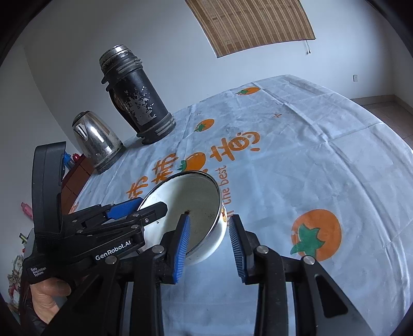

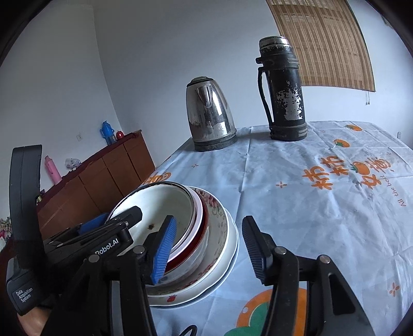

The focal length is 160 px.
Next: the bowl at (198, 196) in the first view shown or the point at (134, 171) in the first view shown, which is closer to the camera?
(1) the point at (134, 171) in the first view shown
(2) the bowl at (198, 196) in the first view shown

(2)

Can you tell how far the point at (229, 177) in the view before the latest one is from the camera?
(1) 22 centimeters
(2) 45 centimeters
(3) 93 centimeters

(1)

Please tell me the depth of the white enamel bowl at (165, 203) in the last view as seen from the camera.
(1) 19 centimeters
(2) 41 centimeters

(1)

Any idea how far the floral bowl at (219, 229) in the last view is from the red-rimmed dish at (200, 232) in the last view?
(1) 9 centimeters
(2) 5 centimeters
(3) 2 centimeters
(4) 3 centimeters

(2)

